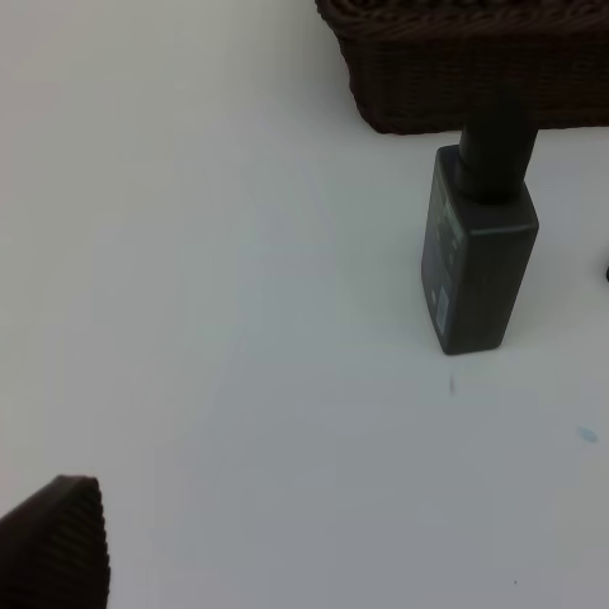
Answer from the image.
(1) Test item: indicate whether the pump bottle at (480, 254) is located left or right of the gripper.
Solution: right
